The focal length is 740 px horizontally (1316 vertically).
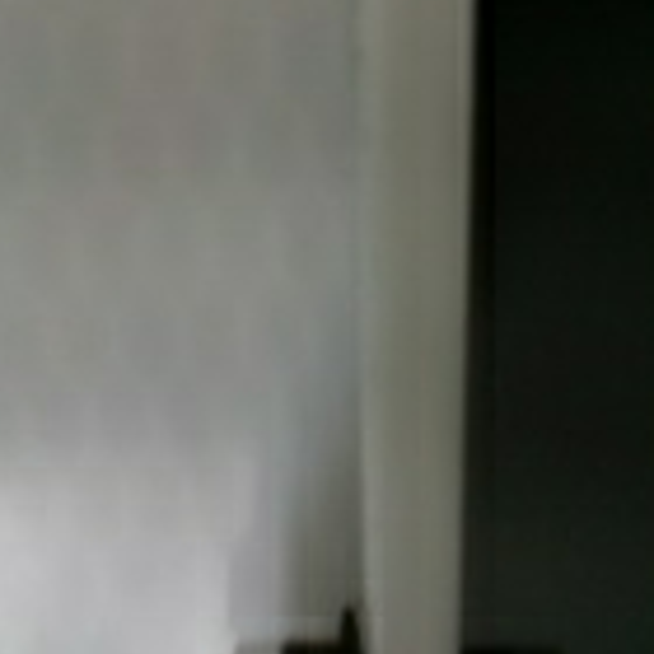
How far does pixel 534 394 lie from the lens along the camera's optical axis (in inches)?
4.47

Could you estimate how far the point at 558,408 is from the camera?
114 millimetres

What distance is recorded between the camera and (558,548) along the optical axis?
119 mm

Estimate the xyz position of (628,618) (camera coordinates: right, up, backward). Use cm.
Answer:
(5.0, -2.7, -12.1)

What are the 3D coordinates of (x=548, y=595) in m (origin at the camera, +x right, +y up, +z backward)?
(0.036, -0.025, -0.120)

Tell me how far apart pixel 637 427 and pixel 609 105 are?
0.030 meters

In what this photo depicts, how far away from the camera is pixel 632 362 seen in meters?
0.112

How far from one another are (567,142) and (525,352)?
0.062 feet

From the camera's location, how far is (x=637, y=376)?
113 mm

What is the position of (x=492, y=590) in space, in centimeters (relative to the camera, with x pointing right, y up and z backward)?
(2.7, -2.4, -12.0)

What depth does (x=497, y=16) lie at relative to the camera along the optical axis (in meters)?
0.102

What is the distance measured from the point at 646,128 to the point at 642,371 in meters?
0.021

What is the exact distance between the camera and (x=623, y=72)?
0.104 metres

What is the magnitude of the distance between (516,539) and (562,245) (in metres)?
0.028

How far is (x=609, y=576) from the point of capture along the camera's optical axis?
11.9 centimetres

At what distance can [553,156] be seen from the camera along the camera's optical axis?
4.19 inches
